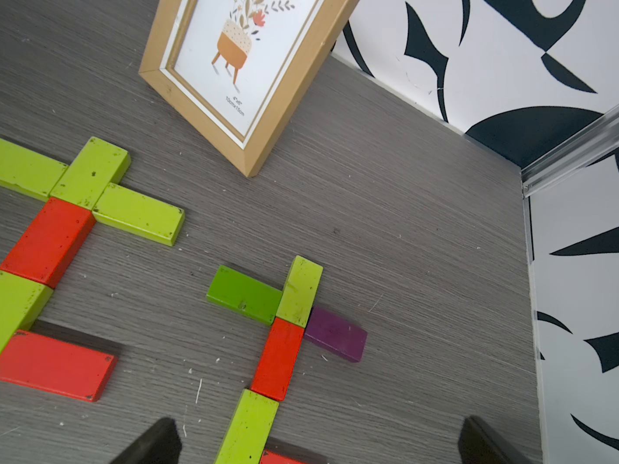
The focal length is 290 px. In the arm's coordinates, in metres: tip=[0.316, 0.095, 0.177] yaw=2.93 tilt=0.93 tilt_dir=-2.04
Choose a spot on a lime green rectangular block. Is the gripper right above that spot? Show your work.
Lime green rectangular block: at (242, 445)
Going straight down, the gripper lands at: (262, 415)
Gap right in the image ≈ -0.012 m
Gap up in the image ≈ -0.019 m
Image right, in the arm's axes = (cos(yaw), sin(yaw)) = (cos(2.93), sin(2.93)) = (-0.978, 0.210)
Image up, in the arm's axes = (-sin(yaw), cos(yaw)) = (-0.210, -0.978)
Move = gap right × image right + gap up × image up = -0.012 × (-0.978, 0.210) + (-0.019) × (-0.210, -0.978) = (0.016, 0.016) m
Goal = tip + move = (0.316, 0.095) + (0.016, 0.016) = (0.332, 0.111) m
Length of the move = √(0.016² + 0.016²) = 0.023 m
Lined up (within 0.02 m)? 0.023 ≥ 0.02, so no
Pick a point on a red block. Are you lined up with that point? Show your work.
Red block: at (39, 362)
Going straight down, the gripper lands at: (262, 415)
Gap right in the image ≈ -0.149 m
Gap up in the image ≈ 0.029 m
Image right, in the arm's axes = (cos(yaw), sin(yaw)) = (cos(2.93), sin(2.93)) = (-0.978, 0.210)
Image up, in the arm's axes = (-sin(yaw), cos(yaw)) = (-0.210, -0.978)
Move = gap right × image right + gap up × image up = -0.149 × (-0.978, 0.210) + 0.029 × (-0.210, -0.978) = (0.140, -0.060) m
Goal = tip + move = (0.316, 0.095) + (0.140, -0.060) = (0.456, 0.035) m
Length of the move = √(0.140² + (-0.060)²) = 0.152 m
Lined up (within 0.02 m)? 0.152 ≥ 0.02, so no
